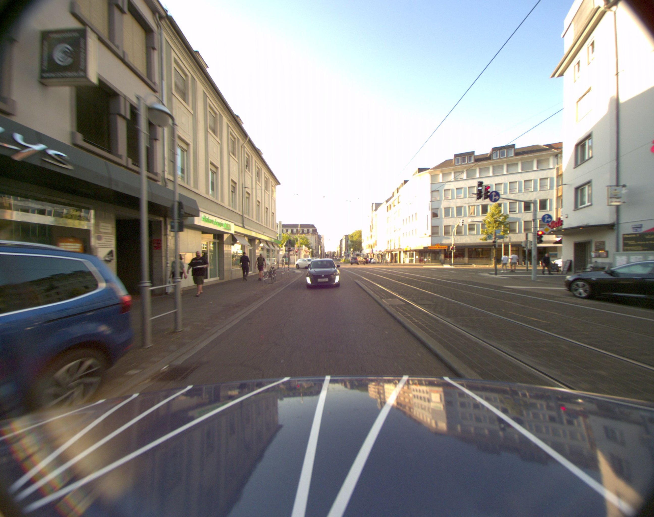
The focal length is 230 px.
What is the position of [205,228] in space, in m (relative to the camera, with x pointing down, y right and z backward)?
(-1.57, -5.93, -11.10)

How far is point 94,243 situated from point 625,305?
16740 mm

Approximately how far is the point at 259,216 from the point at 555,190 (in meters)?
41.6

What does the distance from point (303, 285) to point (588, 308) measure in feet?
37.2

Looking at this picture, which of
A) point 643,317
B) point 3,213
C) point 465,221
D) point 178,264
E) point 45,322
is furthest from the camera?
point 465,221

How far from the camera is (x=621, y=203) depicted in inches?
503

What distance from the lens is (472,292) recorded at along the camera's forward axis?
32.6 ft

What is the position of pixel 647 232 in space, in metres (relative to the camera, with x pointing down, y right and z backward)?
(-1.35, 14.94, -10.75)

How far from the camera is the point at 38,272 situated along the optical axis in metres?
2.17

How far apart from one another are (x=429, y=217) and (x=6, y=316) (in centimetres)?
4405

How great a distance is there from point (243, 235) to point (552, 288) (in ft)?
61.8

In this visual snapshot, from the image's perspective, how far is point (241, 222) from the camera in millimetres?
17673

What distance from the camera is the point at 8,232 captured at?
517 cm

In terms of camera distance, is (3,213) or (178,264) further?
(178,264)

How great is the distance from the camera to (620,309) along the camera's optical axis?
703 centimetres

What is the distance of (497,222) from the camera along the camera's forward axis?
3171cm

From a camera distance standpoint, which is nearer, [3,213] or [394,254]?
[3,213]

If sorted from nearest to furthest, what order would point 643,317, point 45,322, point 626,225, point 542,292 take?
point 45,322, point 643,317, point 542,292, point 626,225

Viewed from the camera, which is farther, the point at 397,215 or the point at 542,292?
the point at 397,215

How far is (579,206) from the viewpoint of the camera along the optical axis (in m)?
16.5

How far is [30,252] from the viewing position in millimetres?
5551

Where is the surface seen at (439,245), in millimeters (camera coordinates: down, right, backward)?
(-2578, 18365, -38025)

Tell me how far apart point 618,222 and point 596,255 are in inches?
88.6
